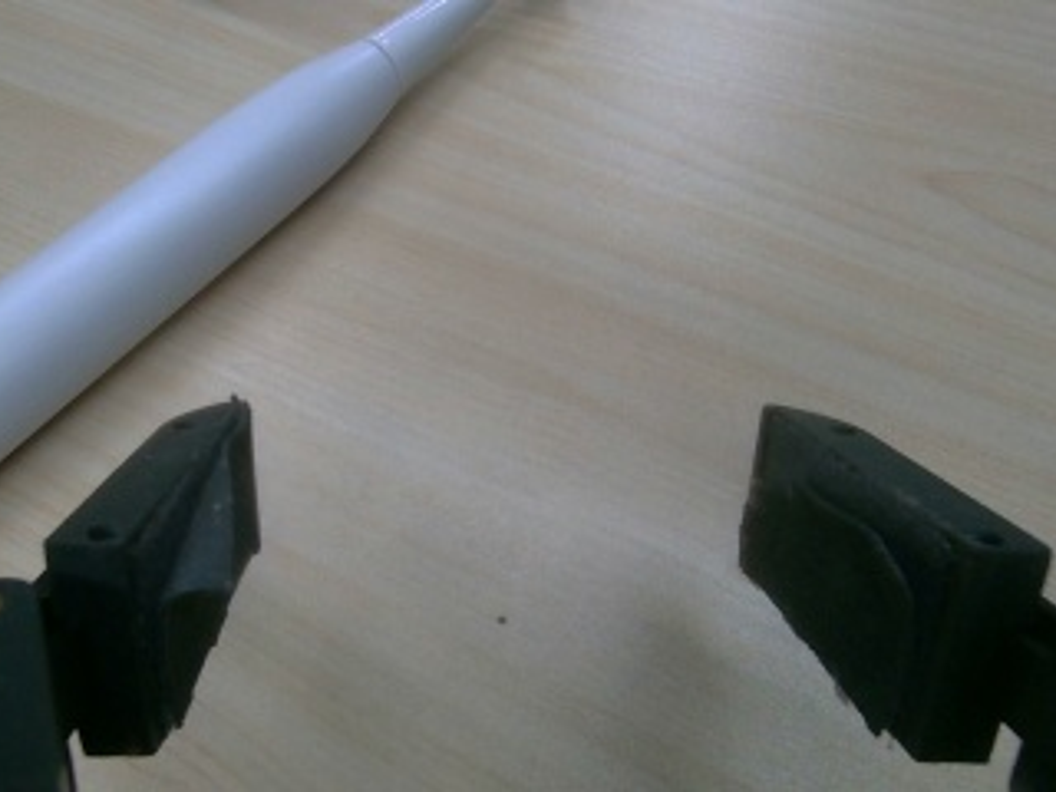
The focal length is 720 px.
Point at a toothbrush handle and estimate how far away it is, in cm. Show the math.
Location: (97, 298)
Edge pixels: (41, 254), (117, 358)
Span in pixels = sqrt((117 - 41)**2 + (358 - 254)**2) = 129 px
Physical span ~ 2.5 cm
Distance from the camera = focal length * physical span / span in pixels = 720 * 2.5 / 129 = 14.0 cm
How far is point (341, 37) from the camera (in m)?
0.200
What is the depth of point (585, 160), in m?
0.175
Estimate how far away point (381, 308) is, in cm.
15.9
